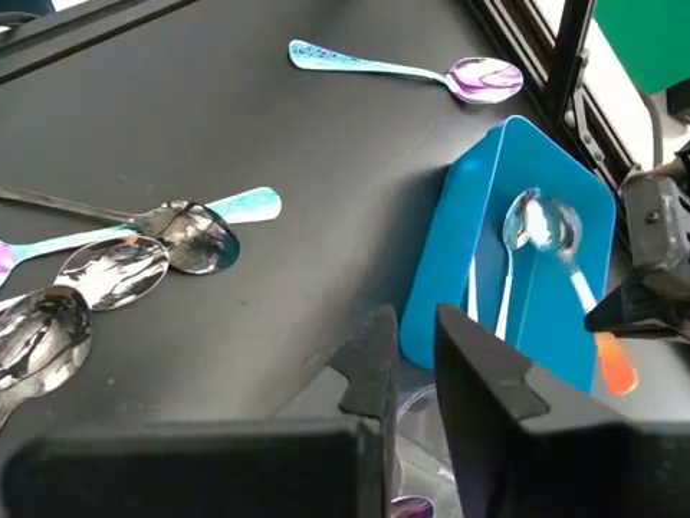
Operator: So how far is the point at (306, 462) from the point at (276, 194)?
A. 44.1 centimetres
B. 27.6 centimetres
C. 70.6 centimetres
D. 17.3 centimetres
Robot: B
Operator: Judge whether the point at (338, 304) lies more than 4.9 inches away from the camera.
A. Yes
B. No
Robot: A
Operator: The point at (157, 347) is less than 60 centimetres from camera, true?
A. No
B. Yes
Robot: B
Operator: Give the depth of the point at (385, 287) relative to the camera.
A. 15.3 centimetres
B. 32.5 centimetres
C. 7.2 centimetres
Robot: B
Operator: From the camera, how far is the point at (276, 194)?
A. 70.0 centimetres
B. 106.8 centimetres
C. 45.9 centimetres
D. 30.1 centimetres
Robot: D
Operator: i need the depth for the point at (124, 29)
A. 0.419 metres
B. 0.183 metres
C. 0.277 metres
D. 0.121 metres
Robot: C
